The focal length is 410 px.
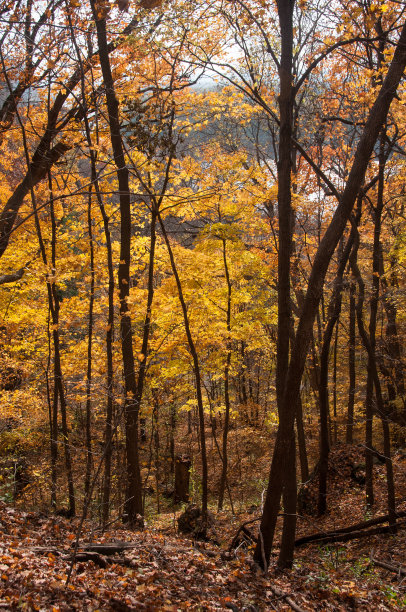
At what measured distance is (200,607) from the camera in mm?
3490

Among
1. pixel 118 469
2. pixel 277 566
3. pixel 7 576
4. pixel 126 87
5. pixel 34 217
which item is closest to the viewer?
pixel 7 576

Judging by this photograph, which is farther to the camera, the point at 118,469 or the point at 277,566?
the point at 118,469

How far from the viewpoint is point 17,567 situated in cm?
346

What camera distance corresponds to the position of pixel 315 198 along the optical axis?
1276 cm

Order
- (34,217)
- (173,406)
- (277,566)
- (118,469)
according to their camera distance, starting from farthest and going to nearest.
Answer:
(173,406)
(118,469)
(34,217)
(277,566)

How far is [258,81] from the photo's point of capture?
8.88 metres

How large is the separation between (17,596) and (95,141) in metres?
8.24

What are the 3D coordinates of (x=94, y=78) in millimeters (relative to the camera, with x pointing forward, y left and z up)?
(8094, 2151, 4510)

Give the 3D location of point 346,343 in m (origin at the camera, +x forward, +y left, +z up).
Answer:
(16.83, -5.92, -1.55)

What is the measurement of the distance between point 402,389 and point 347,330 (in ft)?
10.2

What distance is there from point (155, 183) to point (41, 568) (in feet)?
29.6

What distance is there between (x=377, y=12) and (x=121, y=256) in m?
5.60

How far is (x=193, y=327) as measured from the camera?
36.5ft

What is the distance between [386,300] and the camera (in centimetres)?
989

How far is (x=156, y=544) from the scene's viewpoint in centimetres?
522

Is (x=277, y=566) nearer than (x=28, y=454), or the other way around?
(x=277, y=566)

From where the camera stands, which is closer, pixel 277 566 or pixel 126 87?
pixel 277 566

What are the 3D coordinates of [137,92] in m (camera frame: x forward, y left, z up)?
(7.88, 1.26, 4.12)

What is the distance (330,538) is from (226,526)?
3487 mm

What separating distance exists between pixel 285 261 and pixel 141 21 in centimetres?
527

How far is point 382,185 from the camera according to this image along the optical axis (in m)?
7.81

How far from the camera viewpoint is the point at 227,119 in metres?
10.0
